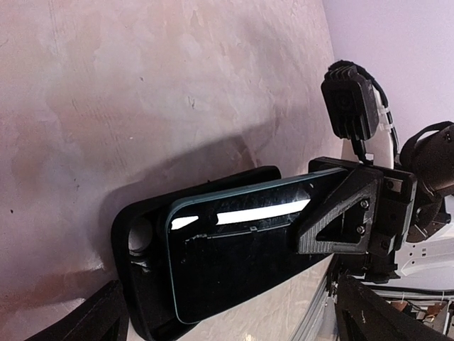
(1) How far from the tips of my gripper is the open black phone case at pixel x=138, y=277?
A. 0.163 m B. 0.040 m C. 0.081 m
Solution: B.
